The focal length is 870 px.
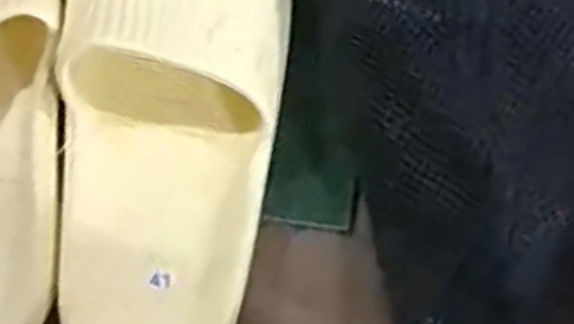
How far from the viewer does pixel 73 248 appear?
0.396m

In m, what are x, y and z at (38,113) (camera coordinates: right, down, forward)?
(-0.116, -0.023, 0.393)

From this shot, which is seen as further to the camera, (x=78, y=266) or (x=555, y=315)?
(x=555, y=315)

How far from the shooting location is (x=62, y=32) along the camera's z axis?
370mm

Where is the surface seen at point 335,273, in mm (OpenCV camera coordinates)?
(23, 55, 437)

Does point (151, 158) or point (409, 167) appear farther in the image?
point (409, 167)

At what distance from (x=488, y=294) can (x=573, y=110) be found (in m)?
0.097

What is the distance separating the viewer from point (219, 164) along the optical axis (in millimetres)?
401

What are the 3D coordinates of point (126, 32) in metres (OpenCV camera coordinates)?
(-0.070, -0.056, 0.370)

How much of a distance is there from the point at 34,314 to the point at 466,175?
218mm

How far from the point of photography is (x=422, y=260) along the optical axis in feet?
1.447

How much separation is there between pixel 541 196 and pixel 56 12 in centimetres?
24.6

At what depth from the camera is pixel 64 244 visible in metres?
0.394

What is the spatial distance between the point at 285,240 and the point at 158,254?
66mm

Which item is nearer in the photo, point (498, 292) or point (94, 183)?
point (94, 183)

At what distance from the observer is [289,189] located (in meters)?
0.431

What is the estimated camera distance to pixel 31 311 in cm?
38.4

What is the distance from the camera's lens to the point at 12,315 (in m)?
0.380

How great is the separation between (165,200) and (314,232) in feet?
0.259

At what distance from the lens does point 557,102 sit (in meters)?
0.439

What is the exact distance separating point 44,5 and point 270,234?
0.512 ft
